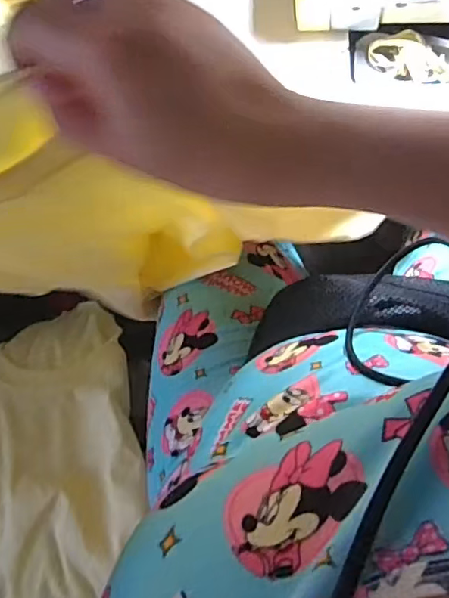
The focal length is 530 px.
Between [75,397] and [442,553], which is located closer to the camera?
[442,553]

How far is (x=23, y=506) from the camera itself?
0.682 metres

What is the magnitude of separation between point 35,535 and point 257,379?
388 mm

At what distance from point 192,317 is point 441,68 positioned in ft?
1.143

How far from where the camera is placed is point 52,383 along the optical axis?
0.691 metres

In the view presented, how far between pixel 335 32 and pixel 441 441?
373mm

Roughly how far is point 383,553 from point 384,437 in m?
0.051

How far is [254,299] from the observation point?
551 mm

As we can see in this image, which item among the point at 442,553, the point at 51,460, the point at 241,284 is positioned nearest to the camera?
the point at 442,553

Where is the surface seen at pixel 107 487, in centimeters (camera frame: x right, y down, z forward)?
(-11.8, 19.5, 66.5)

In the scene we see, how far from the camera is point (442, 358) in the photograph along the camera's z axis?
1.216 feet

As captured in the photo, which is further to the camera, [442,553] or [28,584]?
[28,584]

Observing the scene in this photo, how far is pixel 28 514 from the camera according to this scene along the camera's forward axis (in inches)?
26.79

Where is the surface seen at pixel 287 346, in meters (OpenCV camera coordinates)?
(0.053, 0.034, 0.435)

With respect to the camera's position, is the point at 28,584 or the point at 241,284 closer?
the point at 241,284

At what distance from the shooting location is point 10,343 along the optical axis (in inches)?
29.01

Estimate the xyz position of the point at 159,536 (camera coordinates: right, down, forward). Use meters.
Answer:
(-0.025, 0.103, 0.278)

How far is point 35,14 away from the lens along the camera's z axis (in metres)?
0.184

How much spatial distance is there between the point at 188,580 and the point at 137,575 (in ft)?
0.097

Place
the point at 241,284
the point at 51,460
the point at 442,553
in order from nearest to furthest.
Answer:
the point at 442,553
the point at 241,284
the point at 51,460

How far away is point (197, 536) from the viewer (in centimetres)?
26.8

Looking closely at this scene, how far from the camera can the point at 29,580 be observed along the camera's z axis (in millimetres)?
687

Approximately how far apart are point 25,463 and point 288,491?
0.493 m
